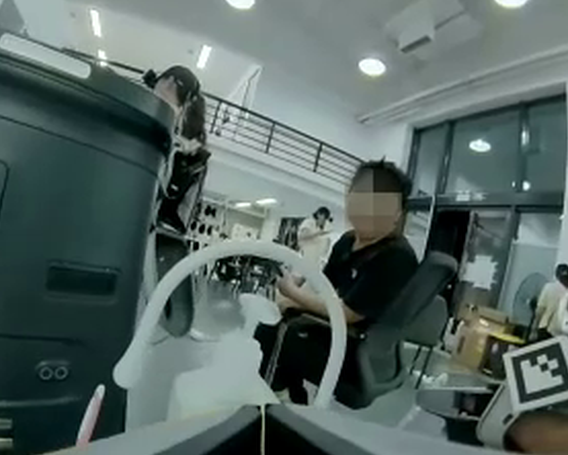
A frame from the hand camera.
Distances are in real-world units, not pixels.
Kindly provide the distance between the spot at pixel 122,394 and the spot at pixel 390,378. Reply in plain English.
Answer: As the crow flies, the spot at pixel 122,394 to the spot at pixel 390,378 is 1004 mm.
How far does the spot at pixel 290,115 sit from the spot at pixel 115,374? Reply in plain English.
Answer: The 3D distance between the spot at pixel 115,374 and the spot at pixel 290,115 comes to 6639 mm.
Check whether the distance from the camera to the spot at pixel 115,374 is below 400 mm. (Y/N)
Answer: Y
